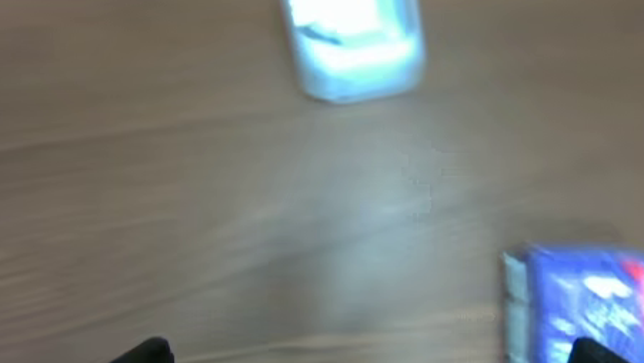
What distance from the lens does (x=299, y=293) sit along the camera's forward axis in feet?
1.356

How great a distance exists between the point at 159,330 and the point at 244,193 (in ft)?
0.457

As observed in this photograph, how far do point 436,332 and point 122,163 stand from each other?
0.323 metres

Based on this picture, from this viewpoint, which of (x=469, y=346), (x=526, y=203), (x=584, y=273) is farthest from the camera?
(x=526, y=203)

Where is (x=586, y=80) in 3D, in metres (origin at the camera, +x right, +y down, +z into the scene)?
(0.270, -0.103, 0.454)

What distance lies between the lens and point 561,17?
1.537 ft

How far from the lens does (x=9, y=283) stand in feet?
1.372

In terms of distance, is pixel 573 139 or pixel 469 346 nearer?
pixel 469 346

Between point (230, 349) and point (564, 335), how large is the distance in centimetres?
27.8

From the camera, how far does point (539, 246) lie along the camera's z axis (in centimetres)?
41.9

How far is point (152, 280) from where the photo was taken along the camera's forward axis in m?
0.417

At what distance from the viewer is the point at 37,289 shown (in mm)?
417

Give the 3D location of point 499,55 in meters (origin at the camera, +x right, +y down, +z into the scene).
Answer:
(0.180, -0.128, 0.460)

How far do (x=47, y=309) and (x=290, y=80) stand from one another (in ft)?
0.966

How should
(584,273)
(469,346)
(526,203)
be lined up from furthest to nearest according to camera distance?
(526,203) → (469,346) → (584,273)

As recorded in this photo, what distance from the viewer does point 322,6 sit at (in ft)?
1.272

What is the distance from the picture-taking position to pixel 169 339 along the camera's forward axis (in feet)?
1.333

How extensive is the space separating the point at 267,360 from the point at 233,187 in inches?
6.16

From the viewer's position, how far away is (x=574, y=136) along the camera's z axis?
0.441 metres

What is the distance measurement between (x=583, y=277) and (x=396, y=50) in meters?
0.244

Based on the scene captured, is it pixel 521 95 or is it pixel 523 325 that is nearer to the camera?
pixel 523 325

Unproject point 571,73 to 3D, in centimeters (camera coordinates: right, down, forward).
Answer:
(25.5, -11.0, 45.5)

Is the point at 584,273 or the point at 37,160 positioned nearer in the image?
the point at 584,273
